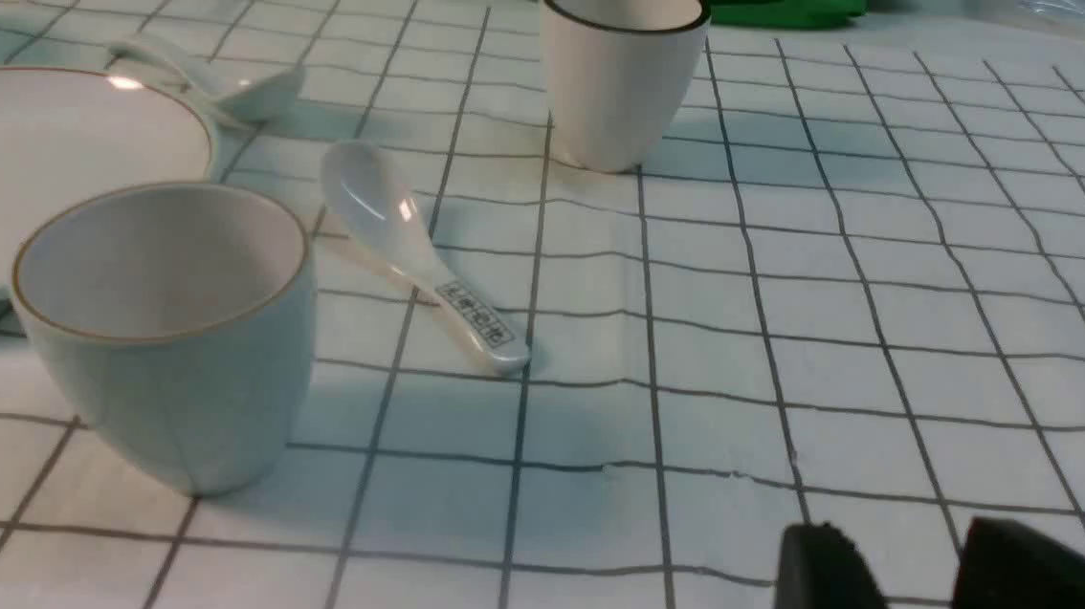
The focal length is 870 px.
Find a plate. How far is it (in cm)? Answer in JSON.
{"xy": [70, 135], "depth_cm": 39.8}
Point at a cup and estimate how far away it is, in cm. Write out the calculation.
Pixel: (164, 280)
Edges: (162, 184), (162, 482)
Apparent span = 482 − 184 = 298 px
Real span ≈ 8.7 cm
Distance from the camera = focal length × real span / apparent span = 870 × 8.7 / 298 = 25.4 cm
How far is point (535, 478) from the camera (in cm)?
28.6
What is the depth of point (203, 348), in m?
0.214
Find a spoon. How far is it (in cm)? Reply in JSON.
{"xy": [367, 197], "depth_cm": 36.6}
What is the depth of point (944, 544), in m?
0.282
